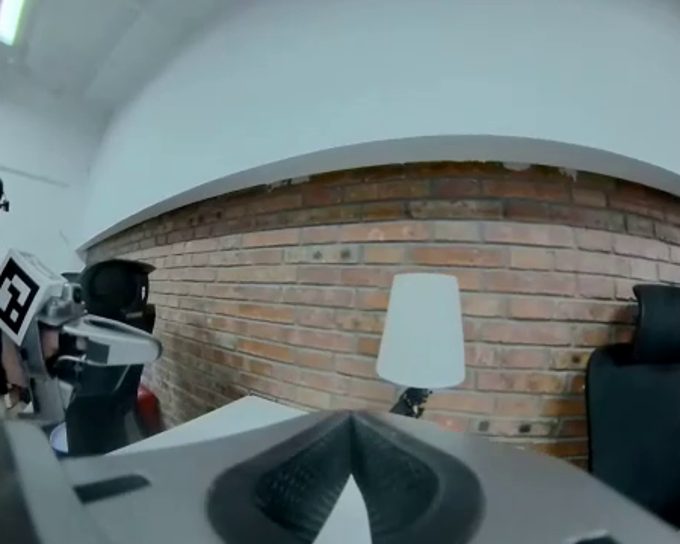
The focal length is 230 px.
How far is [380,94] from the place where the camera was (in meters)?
0.495

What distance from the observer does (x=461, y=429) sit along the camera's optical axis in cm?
44.3

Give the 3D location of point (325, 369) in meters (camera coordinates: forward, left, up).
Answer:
(0.596, 0.041, -0.269)

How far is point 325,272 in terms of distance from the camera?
63.7 centimetres

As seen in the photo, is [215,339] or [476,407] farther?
[215,339]

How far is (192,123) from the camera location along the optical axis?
799 millimetres

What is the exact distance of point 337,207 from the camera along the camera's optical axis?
0.650m

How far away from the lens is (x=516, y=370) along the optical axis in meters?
0.423

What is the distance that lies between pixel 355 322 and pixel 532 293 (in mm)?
444

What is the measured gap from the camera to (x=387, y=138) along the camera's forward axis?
47.1cm

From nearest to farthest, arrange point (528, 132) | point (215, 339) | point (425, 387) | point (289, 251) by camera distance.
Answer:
point (425, 387) < point (528, 132) < point (289, 251) < point (215, 339)

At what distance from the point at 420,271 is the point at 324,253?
268 mm

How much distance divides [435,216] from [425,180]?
10.4 centimetres

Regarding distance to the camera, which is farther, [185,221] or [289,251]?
[185,221]

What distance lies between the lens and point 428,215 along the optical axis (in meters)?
0.554

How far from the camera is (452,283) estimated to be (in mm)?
342

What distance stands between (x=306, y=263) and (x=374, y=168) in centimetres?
33.2

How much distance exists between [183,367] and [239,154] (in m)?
0.873

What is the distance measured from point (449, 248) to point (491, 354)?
273 millimetres

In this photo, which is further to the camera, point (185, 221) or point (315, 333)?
point (185, 221)

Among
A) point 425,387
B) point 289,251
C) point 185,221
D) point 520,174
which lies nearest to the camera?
point 425,387

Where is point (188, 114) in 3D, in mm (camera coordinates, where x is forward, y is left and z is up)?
(836, 672, 719)

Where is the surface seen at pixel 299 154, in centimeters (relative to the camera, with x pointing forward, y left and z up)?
(55.1, 10.1, 29.5)
